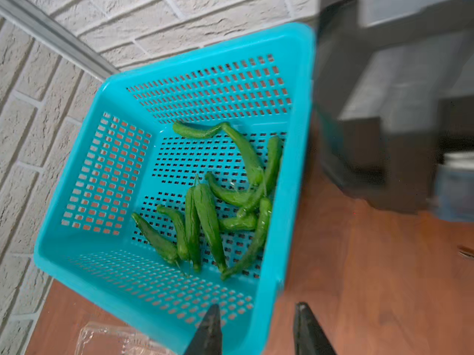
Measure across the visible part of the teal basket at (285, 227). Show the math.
Real size ≈ 26.7 cm
Edges: (140, 330), (223, 42)
Size in the image = √((223 - 140)² + (330 - 42)²) = 300 px
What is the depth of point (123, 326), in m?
0.34
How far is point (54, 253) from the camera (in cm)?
32.1
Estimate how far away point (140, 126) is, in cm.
42.3
